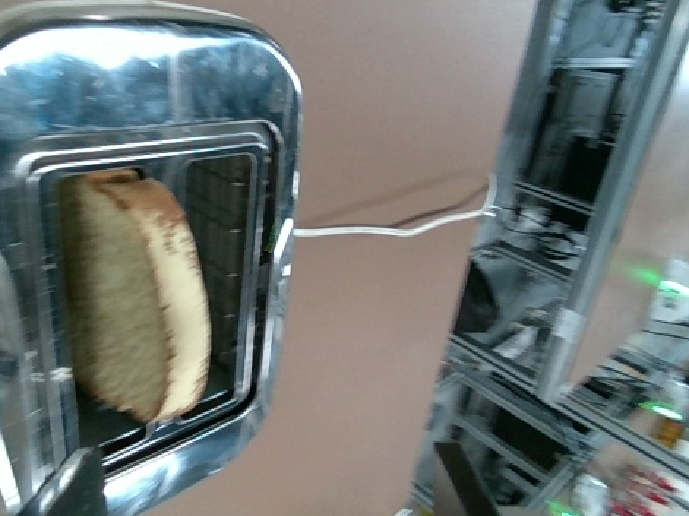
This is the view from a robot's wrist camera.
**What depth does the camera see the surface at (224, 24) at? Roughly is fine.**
Somewhere near 0.22 metres.

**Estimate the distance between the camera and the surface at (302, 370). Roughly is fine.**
0.66 metres from the camera.

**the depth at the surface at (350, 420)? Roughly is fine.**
About 0.78 metres from the camera.

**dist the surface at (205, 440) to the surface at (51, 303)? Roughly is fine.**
approx 0.13 metres

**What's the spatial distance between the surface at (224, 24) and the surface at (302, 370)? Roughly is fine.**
Close to 0.49 metres.

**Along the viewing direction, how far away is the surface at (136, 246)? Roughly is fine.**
Its depth is about 0.21 metres.

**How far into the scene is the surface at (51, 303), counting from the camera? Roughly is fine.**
About 0.21 metres from the camera.

